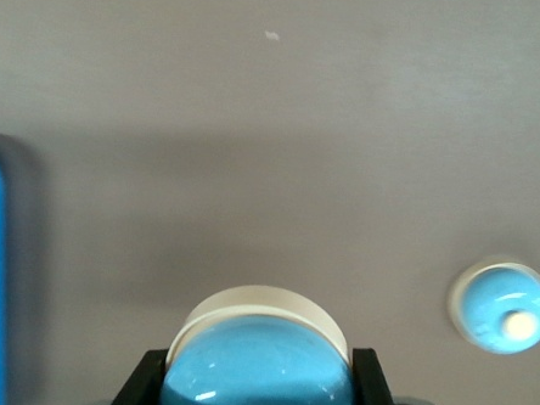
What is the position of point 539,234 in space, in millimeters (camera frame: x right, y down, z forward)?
(188, 22, 319)

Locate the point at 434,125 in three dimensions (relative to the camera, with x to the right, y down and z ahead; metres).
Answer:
(0.112, -0.052, 0.313)

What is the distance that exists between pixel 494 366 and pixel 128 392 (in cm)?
30.1

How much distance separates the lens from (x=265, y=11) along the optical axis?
31.1 cm

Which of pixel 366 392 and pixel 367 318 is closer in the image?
pixel 366 392

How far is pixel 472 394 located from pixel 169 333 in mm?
232

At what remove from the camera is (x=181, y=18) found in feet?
1.041

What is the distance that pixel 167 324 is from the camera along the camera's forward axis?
0.358 m

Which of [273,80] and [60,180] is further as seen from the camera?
[60,180]

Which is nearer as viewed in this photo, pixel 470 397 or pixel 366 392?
pixel 366 392

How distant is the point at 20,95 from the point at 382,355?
322mm

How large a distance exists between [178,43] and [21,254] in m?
0.197

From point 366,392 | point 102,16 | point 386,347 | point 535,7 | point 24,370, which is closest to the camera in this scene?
point 366,392

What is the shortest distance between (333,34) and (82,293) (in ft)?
0.861

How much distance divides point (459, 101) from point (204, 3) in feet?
0.598

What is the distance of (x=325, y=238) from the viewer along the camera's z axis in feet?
1.098

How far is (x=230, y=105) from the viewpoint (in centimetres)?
32.4

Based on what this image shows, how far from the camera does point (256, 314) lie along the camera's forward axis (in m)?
0.137

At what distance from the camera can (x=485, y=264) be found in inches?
12.68

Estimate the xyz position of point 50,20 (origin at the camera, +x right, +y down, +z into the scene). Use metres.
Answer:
(-0.151, -0.125, 0.327)

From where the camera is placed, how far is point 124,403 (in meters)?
0.124

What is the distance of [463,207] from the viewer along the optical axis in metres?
0.321

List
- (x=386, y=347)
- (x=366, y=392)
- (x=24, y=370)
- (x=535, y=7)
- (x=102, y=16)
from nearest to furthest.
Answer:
(x=366, y=392)
(x=535, y=7)
(x=102, y=16)
(x=386, y=347)
(x=24, y=370)
